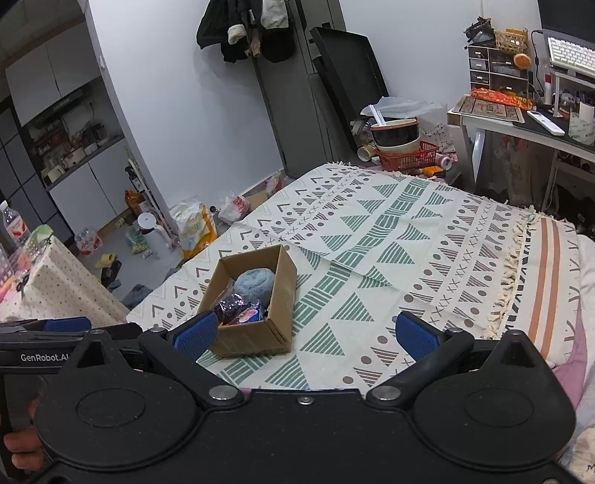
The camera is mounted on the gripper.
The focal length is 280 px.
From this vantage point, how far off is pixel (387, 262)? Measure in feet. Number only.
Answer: 1.8
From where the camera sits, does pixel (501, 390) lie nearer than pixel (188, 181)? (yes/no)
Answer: Yes
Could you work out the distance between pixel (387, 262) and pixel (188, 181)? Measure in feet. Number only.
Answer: 4.4
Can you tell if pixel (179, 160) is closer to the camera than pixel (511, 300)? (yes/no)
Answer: No
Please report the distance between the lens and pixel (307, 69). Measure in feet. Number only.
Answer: 4.3
